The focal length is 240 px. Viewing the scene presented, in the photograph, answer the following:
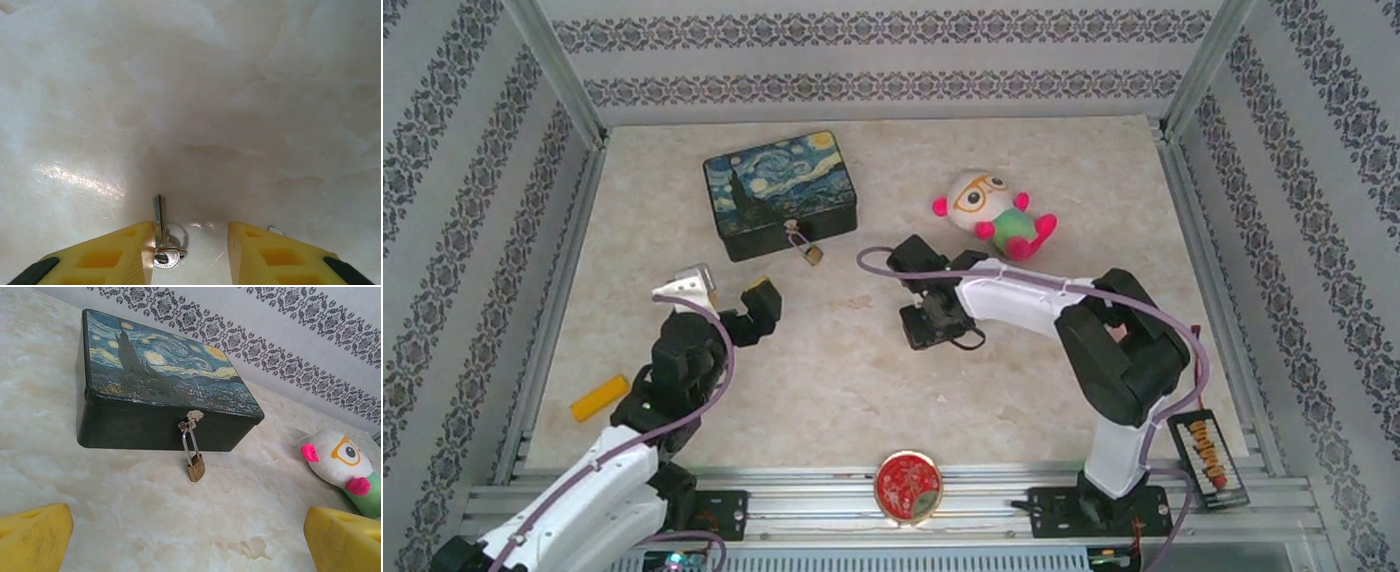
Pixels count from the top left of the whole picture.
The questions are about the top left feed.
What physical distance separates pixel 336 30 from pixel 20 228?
0.497ft

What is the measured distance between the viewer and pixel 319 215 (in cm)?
9.9

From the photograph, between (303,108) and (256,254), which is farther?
(303,108)

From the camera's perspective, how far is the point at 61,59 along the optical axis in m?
0.087

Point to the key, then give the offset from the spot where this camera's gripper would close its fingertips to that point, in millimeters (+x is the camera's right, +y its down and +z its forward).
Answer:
(159,228), offset (-14, 1, 7)

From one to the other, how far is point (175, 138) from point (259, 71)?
0.040 meters

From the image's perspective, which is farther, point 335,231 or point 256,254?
point 335,231

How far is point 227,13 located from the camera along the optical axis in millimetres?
82

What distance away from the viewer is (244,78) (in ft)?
0.284

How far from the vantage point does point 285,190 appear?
0.317 feet

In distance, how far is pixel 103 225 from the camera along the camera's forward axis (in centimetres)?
10.2

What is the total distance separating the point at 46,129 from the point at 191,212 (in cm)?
6.8

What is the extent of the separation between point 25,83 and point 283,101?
0.099 metres

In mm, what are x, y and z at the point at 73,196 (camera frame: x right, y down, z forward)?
(-50, 22, 100)

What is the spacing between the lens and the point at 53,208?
0.332ft

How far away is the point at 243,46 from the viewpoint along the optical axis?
8.4 cm

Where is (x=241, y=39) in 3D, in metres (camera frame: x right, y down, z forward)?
(0.018, -0.038, 0.083)
